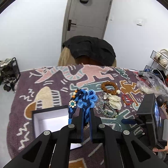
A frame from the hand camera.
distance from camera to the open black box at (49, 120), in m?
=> Around 0.211 m
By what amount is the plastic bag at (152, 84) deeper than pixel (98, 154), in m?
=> Around 0.239 m
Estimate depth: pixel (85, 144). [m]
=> Around 0.174 m
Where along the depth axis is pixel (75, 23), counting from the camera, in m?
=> Around 1.188 m
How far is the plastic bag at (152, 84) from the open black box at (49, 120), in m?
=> Around 0.612 m
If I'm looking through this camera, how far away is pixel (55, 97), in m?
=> Around 0.285 m
